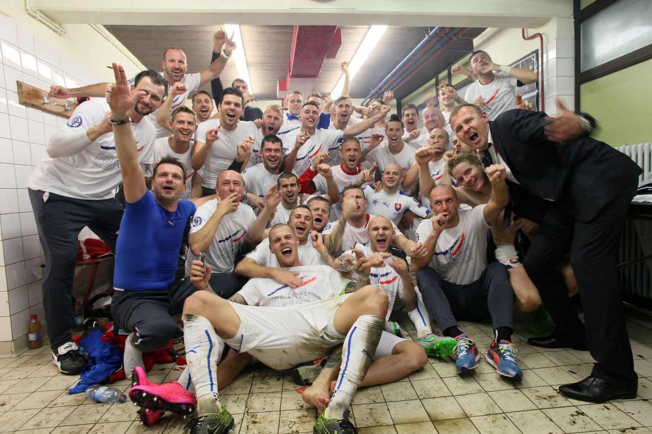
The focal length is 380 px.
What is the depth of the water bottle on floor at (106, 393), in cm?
220.5
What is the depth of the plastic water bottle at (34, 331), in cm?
309.6
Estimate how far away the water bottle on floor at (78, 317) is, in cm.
352.9
